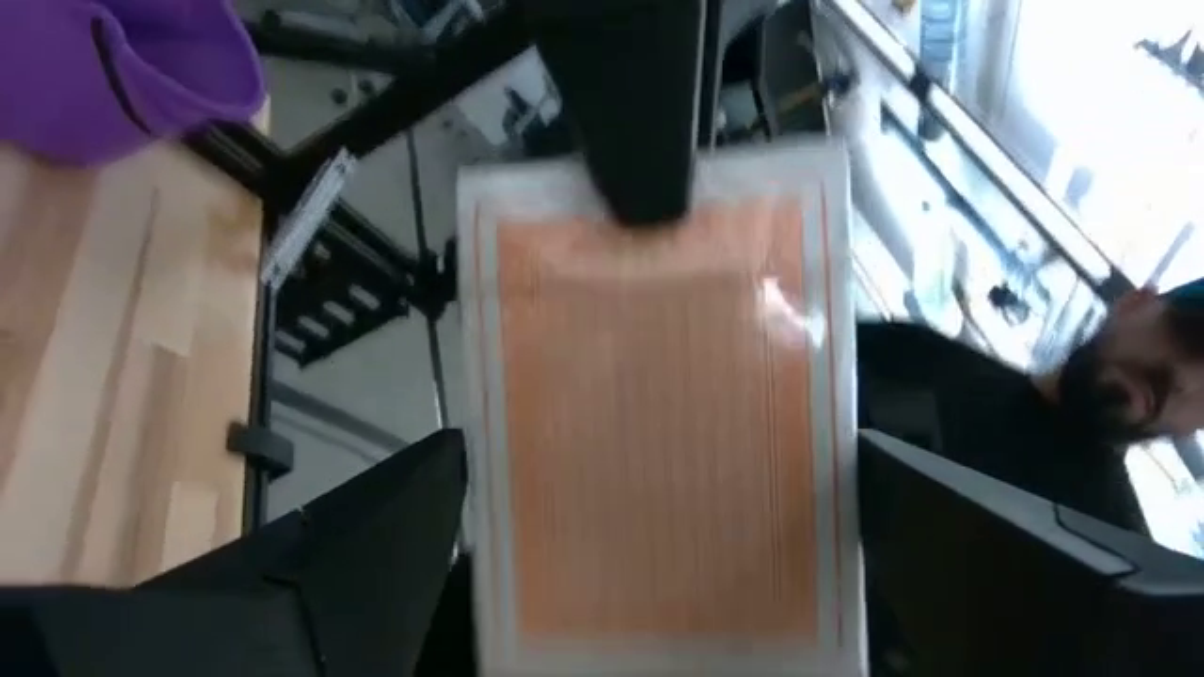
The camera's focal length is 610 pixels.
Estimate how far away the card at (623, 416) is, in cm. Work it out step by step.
Real span ≈ 6.2 cm
Endpoints: (467, 424), (856, 405)
Apparent span = √((856 - 467)² + (424 - 405)²) = 389 px
Depth = focal length × real span / apparent span = 610 × 6.2 / 389 = 9.7 cm
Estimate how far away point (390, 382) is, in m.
2.240
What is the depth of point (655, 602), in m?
0.096
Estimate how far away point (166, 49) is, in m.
0.473
